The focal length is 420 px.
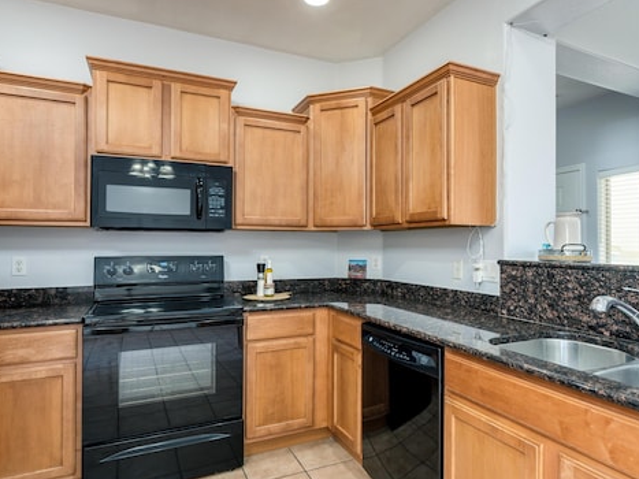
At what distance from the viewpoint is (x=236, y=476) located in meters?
2.32

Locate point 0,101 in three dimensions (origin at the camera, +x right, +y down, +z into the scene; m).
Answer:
(-1.65, -0.72, 2.29)

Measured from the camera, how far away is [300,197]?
2.94 metres

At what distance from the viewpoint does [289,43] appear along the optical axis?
10.1 feet

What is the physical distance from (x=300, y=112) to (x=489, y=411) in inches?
92.7

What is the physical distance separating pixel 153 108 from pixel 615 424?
257 cm

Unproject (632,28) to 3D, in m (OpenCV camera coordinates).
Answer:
(1.91, -1.29, 2.47)

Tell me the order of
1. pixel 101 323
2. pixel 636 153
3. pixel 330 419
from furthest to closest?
pixel 636 153, pixel 330 419, pixel 101 323

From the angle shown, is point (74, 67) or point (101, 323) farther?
point (74, 67)

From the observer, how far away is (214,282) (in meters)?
2.93

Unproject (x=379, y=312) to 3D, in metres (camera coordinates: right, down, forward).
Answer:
(0.32, 0.39, 2.24)

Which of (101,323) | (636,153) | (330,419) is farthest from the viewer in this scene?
(636,153)

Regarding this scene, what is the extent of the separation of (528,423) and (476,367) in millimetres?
250

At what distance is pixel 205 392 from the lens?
233 centimetres

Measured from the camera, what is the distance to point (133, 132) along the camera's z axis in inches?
97.4

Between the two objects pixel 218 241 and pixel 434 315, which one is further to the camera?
pixel 218 241

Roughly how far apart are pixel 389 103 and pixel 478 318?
1384 millimetres

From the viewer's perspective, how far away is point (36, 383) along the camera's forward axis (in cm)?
207

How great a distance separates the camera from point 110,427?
2.15 metres

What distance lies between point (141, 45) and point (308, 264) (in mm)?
1895

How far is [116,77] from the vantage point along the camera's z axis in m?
2.43

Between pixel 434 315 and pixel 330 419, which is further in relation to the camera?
pixel 330 419

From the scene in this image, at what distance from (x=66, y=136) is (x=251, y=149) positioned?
3.38ft
